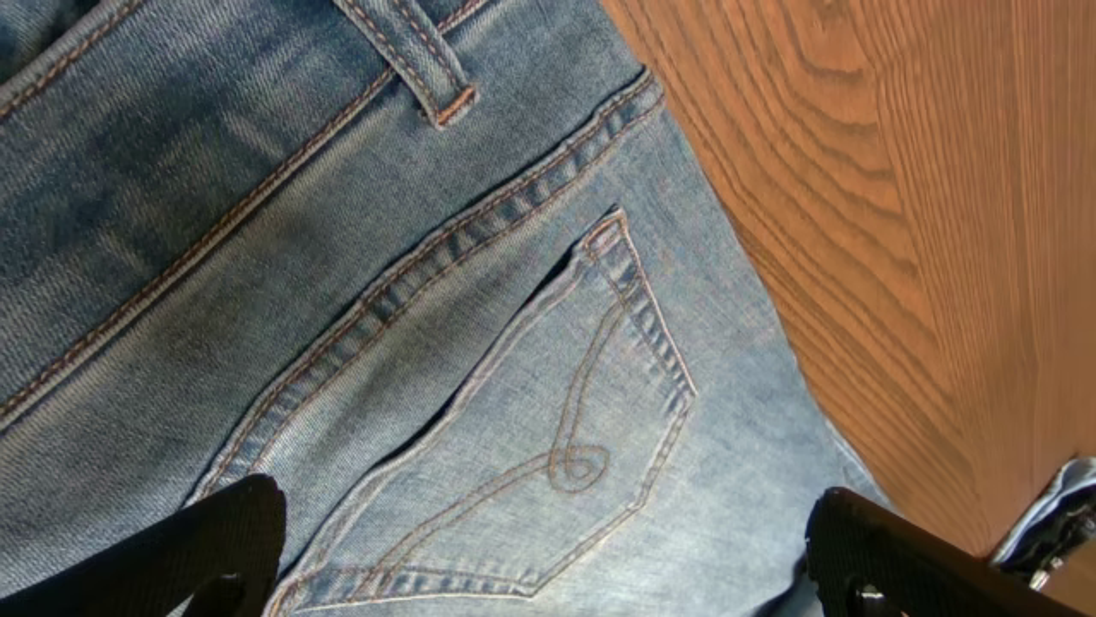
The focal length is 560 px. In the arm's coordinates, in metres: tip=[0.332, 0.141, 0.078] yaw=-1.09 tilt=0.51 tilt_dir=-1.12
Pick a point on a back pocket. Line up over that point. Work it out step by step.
Back pocket: pixel (526, 473)
Going straight down, the gripper lands at: (404, 313)
Error right in the picture ≈ 0.038 m
Error up in the picture ≈ -0.078 m
Picture right, in the arm's axes = (cos(yaw), sin(yaw)) = (cos(-1.09), sin(-1.09)) = (0.462, -0.887)
Picture up, in the arm's axes = (-sin(yaw), cos(yaw)) = (0.887, 0.462)
Move = error right · picture right + error up · picture up = 0.038 · (0.462, -0.887) + (-0.078) · (0.887, 0.462) = (-0.052, -0.070) m
Goal = tip + move = (0.332, 0.141) + (-0.052, -0.070) = (0.280, 0.071) m
Length of the move = √((-0.052)² + (-0.070)²) = 0.087 m
Lined up to begin with (within 0.02 m)? 0.087 ≥ 0.02, so no
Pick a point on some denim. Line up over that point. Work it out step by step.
Denim: pixel (382, 288)
Going straight down, the gripper lands at: (404, 313)
Error right in the picture ≈ -0.005 m
Error up in the picture ≈ 0.008 m
Picture right, in the arm's axes = (cos(yaw), sin(yaw)) = (cos(-1.09), sin(-1.09)) = (0.462, -0.887)
Picture up, in the arm's axes = (-sin(yaw), cos(yaw)) = (0.887, 0.462)
Move = error right · picture right + error up · picture up = -0.005 · (0.462, -0.887) + 0.008 · (0.887, 0.462) = (0.005, 0.008) m
Goal = tip + move = (0.332, 0.141) + (0.005, 0.008) = (0.337, 0.149) m
Length of the move = √(0.005² + 0.008²) = 0.009 m
Lined up to begin with (within 0.02 m)? 0.009 < 0.02, so yes
